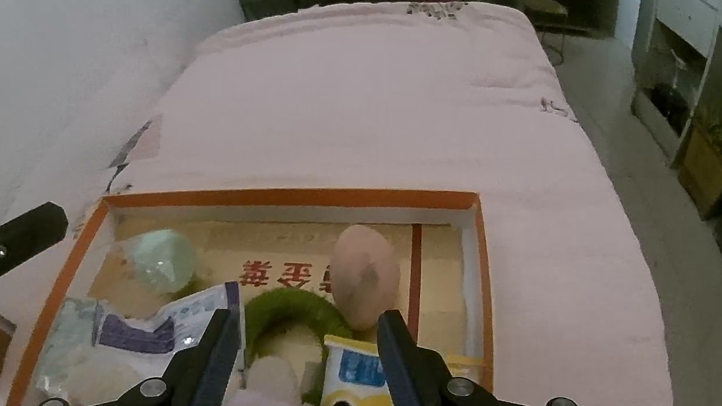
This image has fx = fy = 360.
Is the beige egg-shaped toy too wide for the fingers, given they open to 5.9cm? (Y/N) N
In camera-relative terms, what left/right, up/down and forward/back movement carries the beige egg-shaped toy at pixel [366, 275] to the position of the orange-rimmed cardboard box at pixel [294, 197]? Answer in centimetres. Count right and up and forward as positive. -3.9, +4.3, +5.6
